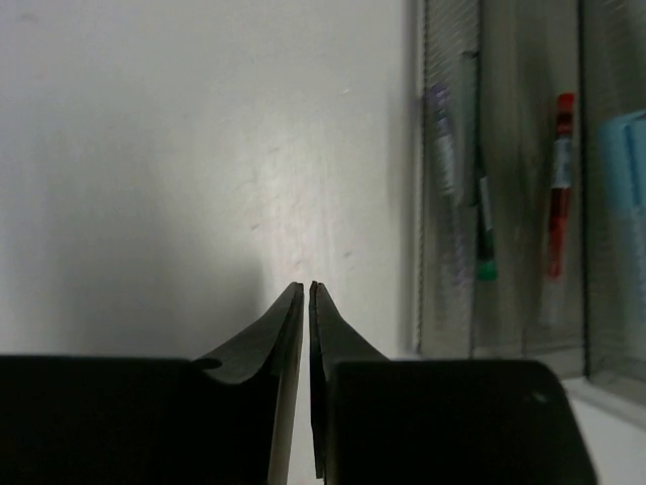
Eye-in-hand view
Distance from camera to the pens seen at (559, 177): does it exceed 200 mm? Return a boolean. True
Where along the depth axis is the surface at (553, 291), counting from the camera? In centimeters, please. About 24.9 cm.
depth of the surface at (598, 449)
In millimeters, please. About 272 mm.
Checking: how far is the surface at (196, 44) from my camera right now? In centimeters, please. About 19.7 cm.
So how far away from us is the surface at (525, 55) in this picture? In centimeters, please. About 24.4 cm.
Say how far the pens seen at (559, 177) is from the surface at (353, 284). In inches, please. About 5.7 in.
